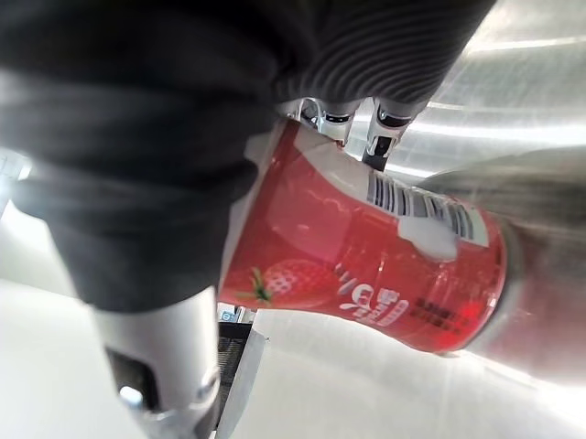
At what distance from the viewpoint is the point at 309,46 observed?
62mm

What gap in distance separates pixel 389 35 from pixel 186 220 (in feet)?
0.21

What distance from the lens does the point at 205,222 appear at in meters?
0.06

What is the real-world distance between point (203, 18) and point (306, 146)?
0.251 ft

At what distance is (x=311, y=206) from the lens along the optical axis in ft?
0.41

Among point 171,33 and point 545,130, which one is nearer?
point 171,33

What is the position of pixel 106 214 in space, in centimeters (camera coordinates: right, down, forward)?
(-3.7, -0.3, 5.6)

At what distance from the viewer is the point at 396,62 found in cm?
7.3

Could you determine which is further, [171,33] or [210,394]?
[210,394]

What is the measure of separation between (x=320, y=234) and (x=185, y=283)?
0.07 m

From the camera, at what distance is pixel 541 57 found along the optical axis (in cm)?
18.6

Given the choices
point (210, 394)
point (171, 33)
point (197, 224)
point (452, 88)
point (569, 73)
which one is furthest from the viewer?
point (452, 88)

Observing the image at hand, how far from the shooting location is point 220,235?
0.228 ft

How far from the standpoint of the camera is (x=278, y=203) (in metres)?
0.12

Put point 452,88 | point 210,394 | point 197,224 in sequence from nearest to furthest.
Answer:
point 197,224 → point 210,394 → point 452,88

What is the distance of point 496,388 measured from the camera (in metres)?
0.22

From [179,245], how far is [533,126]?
0.846 feet

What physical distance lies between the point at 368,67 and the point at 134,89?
5.9 cm

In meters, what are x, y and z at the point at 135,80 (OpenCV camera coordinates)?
(-0.024, -0.024, 0.044)

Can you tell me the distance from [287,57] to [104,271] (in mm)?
64

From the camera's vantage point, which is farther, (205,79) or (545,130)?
(545,130)

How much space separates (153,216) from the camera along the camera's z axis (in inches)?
2.28

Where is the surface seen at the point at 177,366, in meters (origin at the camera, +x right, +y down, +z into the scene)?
(-0.030, 0.037, 0.074)
